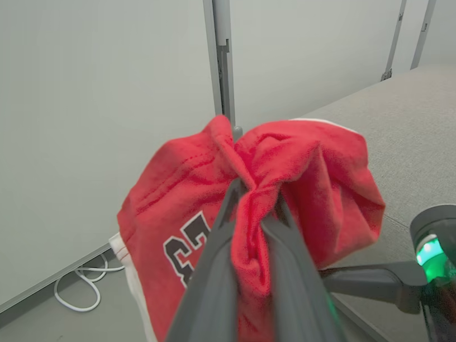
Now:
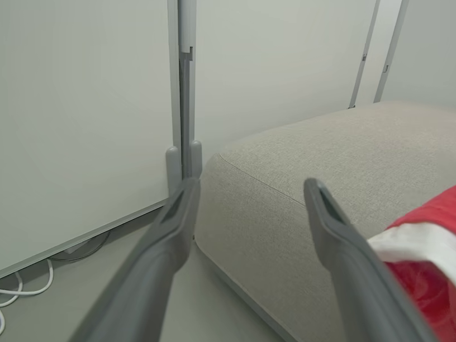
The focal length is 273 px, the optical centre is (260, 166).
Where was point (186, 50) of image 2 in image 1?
[223, 42]
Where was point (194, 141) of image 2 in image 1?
[235, 127]
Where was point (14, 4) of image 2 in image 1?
[75, 30]
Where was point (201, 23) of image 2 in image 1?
[234, 14]
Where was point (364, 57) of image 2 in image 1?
[400, 17]
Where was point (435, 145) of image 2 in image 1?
out of view
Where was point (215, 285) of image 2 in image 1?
hidden
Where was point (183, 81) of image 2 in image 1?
[222, 73]
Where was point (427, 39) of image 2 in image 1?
out of view
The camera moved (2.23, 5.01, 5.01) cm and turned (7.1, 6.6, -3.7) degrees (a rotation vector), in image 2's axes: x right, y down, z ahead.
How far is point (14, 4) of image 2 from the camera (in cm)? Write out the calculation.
Same point in image 1: (75, 30)
Lens distortion: too large to triangulate
Estimated depth ~ 41.2 cm
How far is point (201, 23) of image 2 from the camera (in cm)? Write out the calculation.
Same point in image 1: (234, 14)
Lens distortion: small
Without the rotation = (234, 14) rotated by (-7.1, -6.6, 3.7) degrees = (213, 52)
Shift in y = 52 - 23 = 29 px
Pixels from centre = 52 - 166 = -114 px
Depth = (focal length * move down - pixels from centre * move ahead) / shift = (273 * 5.01 - (-114) * 5.01) / 29 = (1367.73 - (-571.14)) / 29 = 1938.87 / 29 = 66.9 cm
